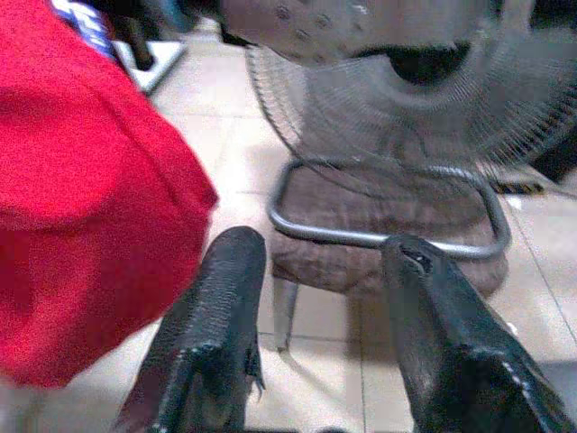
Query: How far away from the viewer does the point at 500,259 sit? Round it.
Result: 23 in
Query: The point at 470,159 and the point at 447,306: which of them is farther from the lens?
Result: the point at 470,159
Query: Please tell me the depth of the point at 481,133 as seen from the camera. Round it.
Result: 19 in
